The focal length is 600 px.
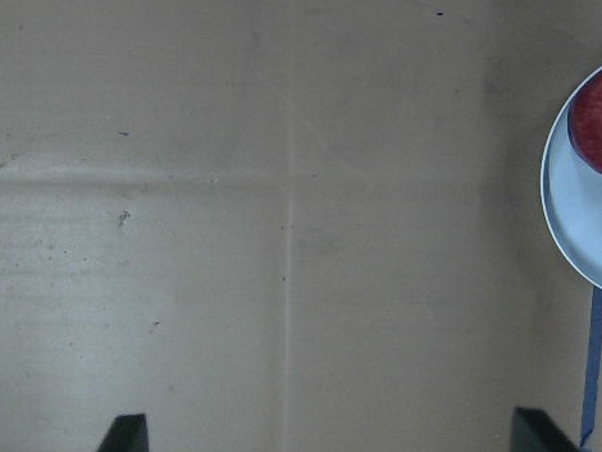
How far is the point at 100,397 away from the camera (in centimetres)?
44.5

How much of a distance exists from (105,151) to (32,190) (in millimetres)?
60

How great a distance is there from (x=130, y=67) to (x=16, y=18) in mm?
85

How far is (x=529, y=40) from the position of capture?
0.416 metres

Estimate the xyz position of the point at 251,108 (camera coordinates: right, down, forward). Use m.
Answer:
(-0.035, -0.083, 0.417)

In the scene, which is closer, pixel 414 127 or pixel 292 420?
pixel 414 127

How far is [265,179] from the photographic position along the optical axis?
42.5 centimetres

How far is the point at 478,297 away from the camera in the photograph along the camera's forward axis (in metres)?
0.442

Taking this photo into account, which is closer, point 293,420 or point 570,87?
point 570,87

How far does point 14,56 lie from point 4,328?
19.7 centimetres

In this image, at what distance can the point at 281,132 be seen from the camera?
16.55 inches

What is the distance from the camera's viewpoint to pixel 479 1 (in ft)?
1.349

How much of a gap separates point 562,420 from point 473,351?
3.48 inches

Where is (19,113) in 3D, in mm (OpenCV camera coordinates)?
(-199, -80, 413)

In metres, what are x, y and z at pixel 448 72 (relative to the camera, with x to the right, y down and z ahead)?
(0.103, -0.108, 0.418)

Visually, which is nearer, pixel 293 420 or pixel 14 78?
pixel 14 78

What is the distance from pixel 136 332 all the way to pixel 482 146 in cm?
28.5

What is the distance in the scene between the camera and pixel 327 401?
0.450m

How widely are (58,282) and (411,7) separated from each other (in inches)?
12.59

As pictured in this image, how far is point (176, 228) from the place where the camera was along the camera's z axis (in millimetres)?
428

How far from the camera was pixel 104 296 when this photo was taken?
0.434 m
